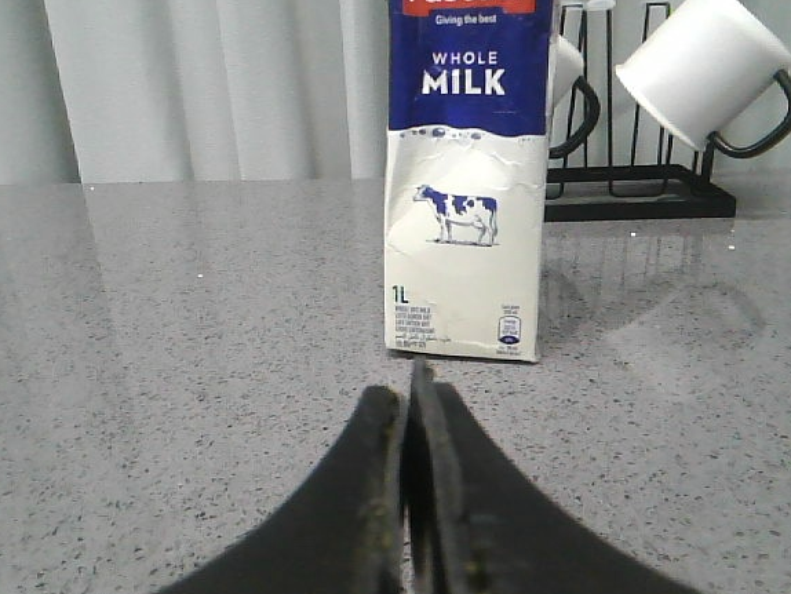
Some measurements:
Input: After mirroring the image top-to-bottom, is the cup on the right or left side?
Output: Right
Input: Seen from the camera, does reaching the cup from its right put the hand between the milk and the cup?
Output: No
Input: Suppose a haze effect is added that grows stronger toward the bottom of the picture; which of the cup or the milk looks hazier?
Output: The milk
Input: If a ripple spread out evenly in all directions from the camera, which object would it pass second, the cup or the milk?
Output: The cup
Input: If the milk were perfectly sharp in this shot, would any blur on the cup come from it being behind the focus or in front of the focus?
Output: Behind the focus
